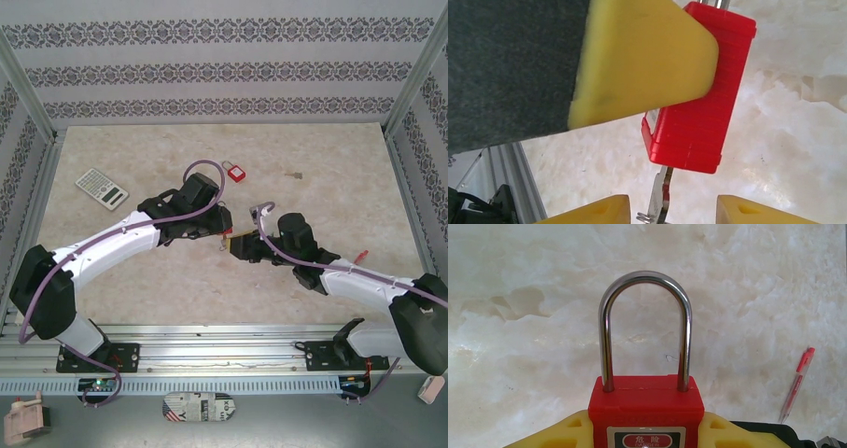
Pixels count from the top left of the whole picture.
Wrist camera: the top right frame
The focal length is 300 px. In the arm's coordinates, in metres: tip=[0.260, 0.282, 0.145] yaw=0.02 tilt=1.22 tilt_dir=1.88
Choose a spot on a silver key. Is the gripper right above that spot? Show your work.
Silver key: pixel (658, 211)
Spot straight below the gripper: (674, 209)
Gap right in the picture ≈ -0.007 m
Gap up in the picture ≈ 0.001 m
Picture right, in the arm's axes = (cos(yaw), sin(yaw)) = (cos(0.02), sin(0.02)) = (1.000, 0.020)
Picture up, in the arm's axes = (-sin(yaw), cos(yaw)) = (-0.020, 1.000)
Move = gap right × picture right + gap up × picture up = -0.007 × (1.000, 0.020) + 0.001 × (-0.020, 1.000) = (-0.007, 0.001) m
New position = tip + move = (0.260, 0.282) + (-0.007, 0.001) = (0.253, 0.283) m
Distance to move = √((-0.007)² + 0.001²) = 0.007 m
Lined up (within 0.02 m)? 0.007 < 0.02, so yes
